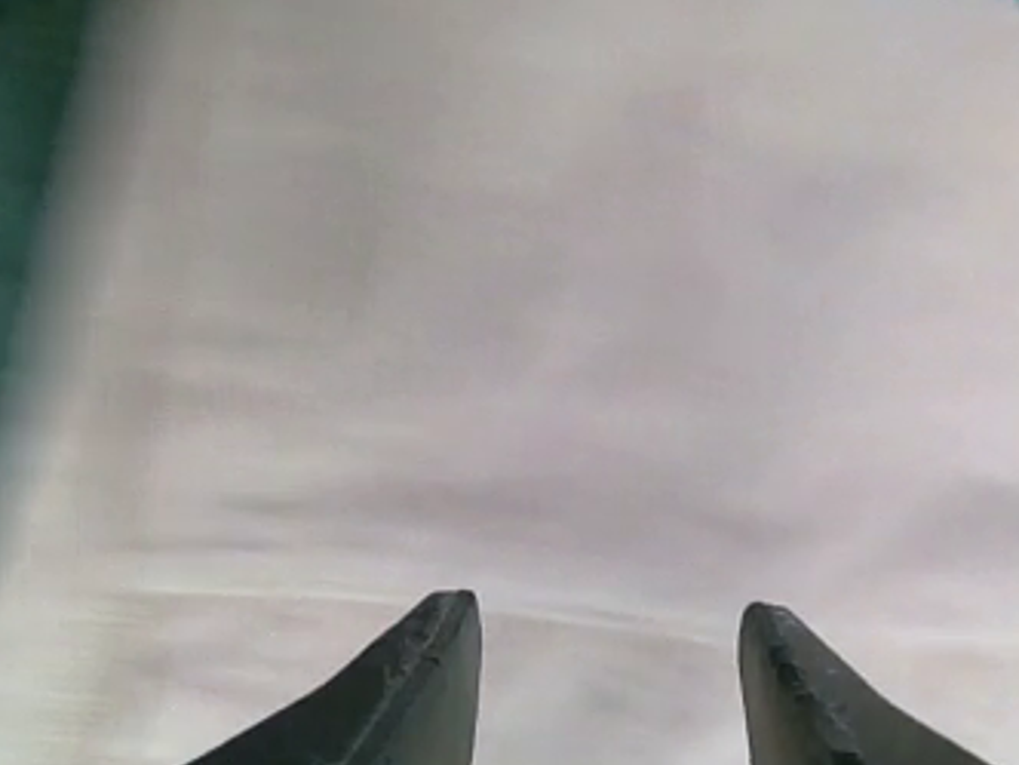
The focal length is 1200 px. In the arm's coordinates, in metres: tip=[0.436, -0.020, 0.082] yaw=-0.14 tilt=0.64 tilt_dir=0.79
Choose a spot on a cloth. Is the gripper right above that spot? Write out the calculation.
Cloth: at (575, 231)
Where the gripper would land: (453, 455)
Gap right in the picture ~ 0.022 m
Gap up in the picture ~ 0.037 m
Picture right, in the arm's axes = (cos(yaw), sin(yaw)) = (cos(-0.14), sin(-0.14)) = (0.990, -0.140)
Picture up, in the arm's axes = (-sin(yaw), cos(yaw)) = (0.140, 0.990)
Move = gap right * picture right + gap up * picture up = 0.022 * (0.990, -0.140) + 0.037 * (0.140, 0.990) = (0.027, 0.034) m
New position = tip + move = (0.436, -0.020) + (0.027, 0.034) = (0.463, 0.014) m
Distance to move = sqrt(0.027**2 + 0.034**2) = 0.043 m
Lined up (within 0.02 m)? 0.043 >= 0.02, so no
